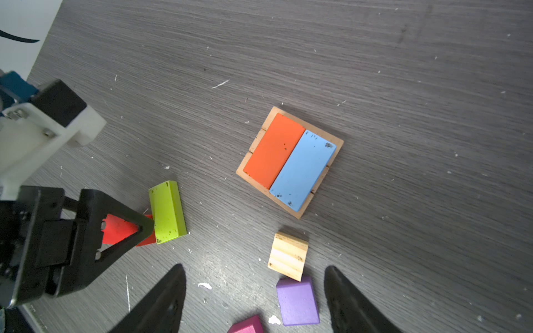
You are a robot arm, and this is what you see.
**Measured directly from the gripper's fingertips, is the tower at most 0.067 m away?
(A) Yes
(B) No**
(B)

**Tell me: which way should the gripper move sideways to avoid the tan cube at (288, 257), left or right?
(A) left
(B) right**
(A)

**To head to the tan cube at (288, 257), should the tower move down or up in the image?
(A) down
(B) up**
(A)

